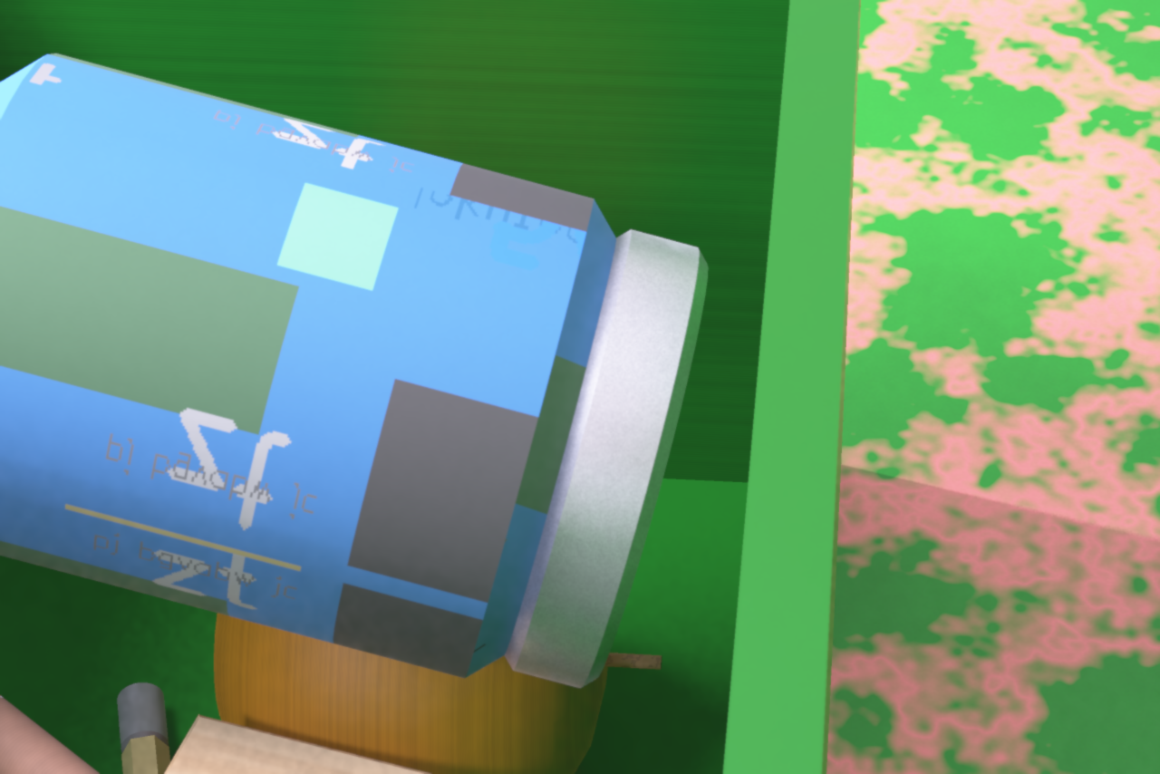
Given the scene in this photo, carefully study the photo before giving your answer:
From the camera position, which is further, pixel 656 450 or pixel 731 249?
pixel 731 249

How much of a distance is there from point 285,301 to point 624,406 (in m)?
0.05

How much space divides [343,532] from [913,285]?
0.27 m

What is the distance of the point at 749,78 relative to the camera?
19.67 inches

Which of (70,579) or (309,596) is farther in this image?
(70,579)

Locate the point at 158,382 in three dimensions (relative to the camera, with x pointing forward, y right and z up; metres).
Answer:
(0.376, -0.061, 0.001)

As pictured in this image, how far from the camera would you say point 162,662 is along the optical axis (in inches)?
20.95

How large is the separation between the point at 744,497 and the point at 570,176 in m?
0.09

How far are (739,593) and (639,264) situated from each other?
0.329 ft

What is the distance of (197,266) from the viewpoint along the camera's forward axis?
37.7 cm

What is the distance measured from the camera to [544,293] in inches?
15.09

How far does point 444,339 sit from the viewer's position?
378 millimetres

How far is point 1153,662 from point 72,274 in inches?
9.94

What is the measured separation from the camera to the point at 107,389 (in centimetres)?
37.6

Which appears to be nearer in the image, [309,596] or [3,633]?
[309,596]

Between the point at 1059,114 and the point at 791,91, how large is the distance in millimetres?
305

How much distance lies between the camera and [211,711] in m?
0.52

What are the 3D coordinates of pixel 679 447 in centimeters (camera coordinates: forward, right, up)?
(56.3, 2.1, -1.3)

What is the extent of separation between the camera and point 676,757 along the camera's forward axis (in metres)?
0.51

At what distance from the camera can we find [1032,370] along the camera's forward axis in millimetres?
598

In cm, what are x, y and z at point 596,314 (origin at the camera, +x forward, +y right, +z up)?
(38.8, 0.2, 1.1)
